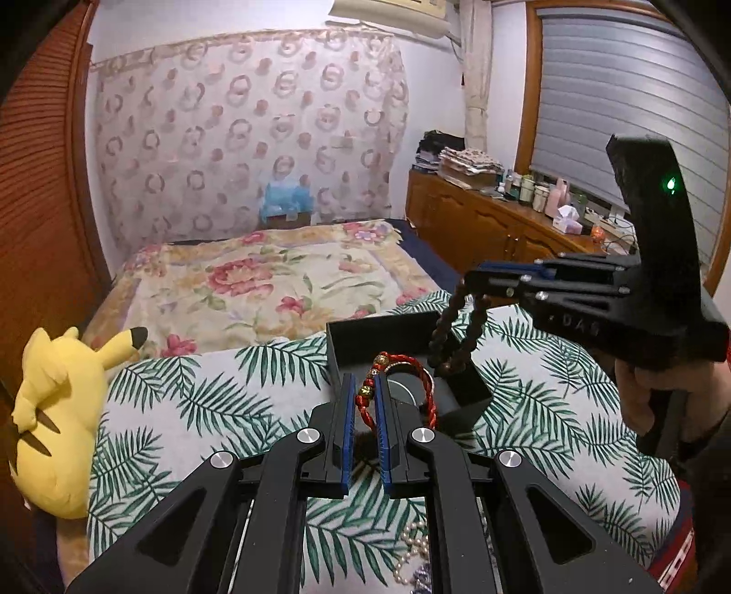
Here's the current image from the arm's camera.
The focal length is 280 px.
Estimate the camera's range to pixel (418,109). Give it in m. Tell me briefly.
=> About 1.780 meters from the camera.
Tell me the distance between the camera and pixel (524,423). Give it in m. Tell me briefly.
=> Looks like 0.260 meters.
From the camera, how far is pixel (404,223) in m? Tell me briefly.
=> Roughly 1.495 meters.
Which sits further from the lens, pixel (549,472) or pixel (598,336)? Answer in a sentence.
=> Pixel (549,472) is further.
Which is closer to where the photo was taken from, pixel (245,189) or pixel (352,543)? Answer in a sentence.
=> Pixel (352,543) is closer.
